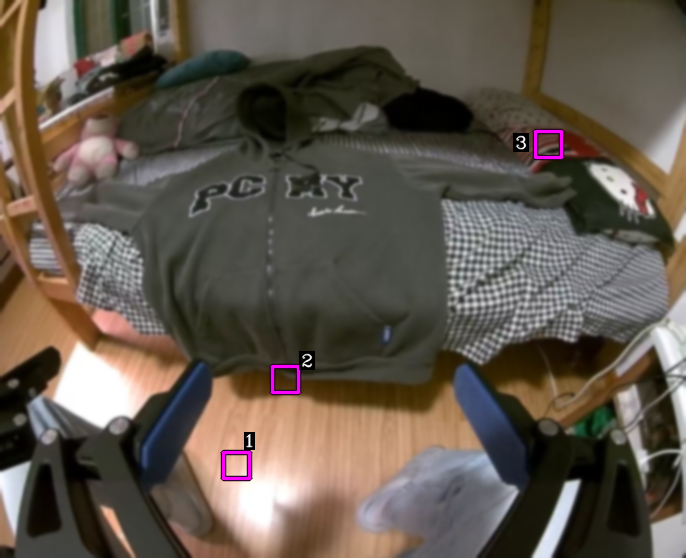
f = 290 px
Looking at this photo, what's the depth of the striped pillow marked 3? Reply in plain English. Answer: 28.9 in.
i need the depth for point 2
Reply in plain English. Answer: About 32.4 in.
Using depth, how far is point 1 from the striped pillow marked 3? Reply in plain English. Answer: I'd say 54.3 in.
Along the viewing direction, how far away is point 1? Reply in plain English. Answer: Around 24.9 in.
